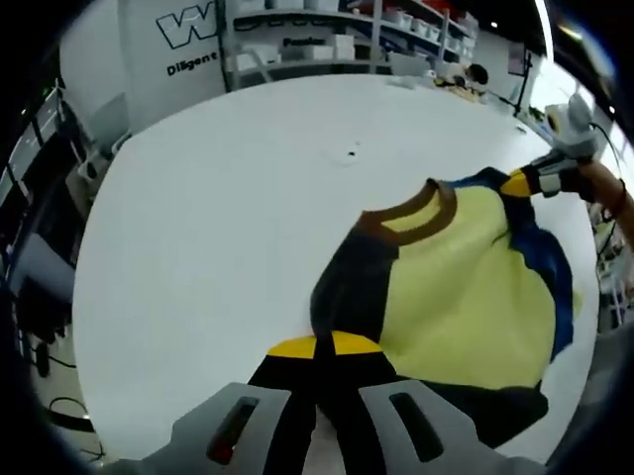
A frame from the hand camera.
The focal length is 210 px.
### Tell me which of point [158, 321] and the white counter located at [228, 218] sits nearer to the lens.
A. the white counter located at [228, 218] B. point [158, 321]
B.

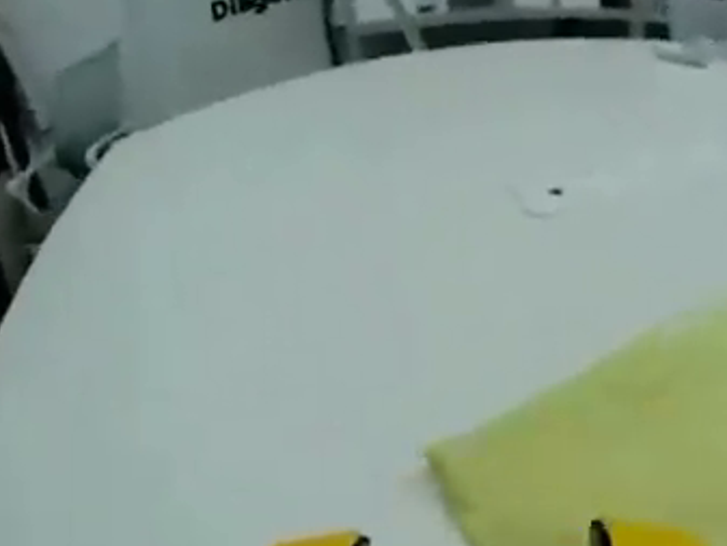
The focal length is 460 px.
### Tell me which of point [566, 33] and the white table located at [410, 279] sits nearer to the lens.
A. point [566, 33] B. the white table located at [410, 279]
B.

